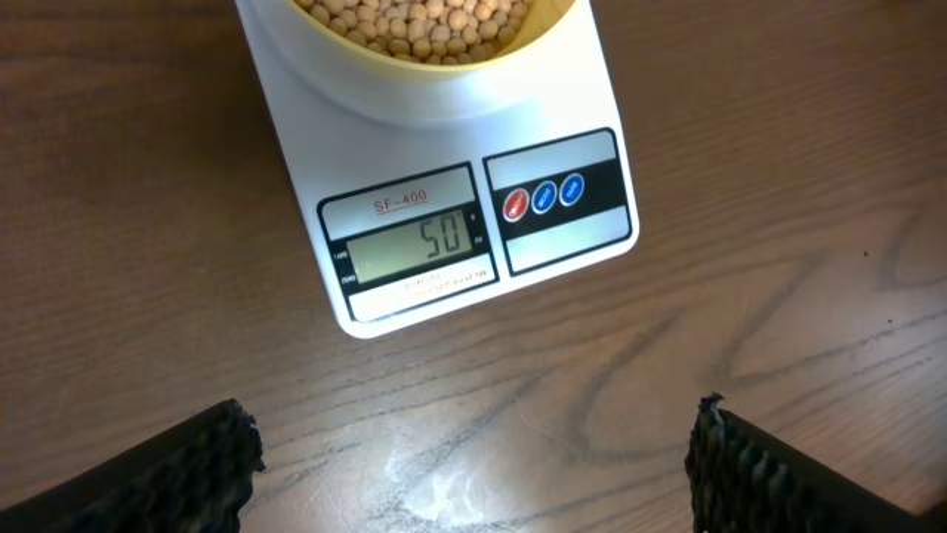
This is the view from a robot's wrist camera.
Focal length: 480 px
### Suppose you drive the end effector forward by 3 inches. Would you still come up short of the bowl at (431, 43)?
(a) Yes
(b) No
(a)

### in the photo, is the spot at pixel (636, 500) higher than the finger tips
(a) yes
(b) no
(b)

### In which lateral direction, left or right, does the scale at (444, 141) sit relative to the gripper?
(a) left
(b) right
(a)

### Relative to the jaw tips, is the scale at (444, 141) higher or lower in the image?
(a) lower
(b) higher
(b)

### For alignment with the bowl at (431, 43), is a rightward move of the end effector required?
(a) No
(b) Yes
(a)

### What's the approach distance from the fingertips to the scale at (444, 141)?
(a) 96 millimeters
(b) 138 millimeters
(b)

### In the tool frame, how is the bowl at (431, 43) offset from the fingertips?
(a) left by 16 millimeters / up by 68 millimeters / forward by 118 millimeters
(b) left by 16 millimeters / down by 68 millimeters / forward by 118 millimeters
(a)

